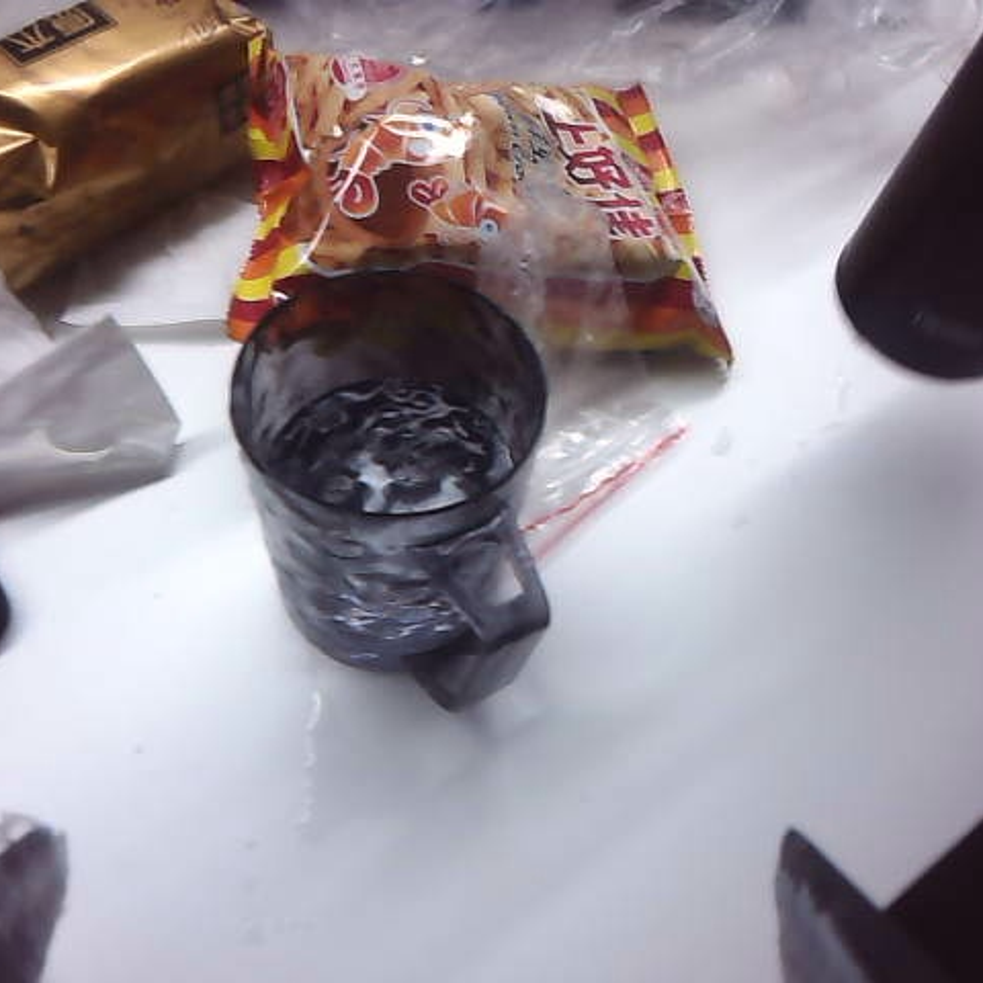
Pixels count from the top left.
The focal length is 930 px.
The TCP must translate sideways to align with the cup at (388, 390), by 25 millimetres left.
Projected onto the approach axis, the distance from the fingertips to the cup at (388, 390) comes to 189 millimetres.
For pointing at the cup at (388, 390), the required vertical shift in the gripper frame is down.
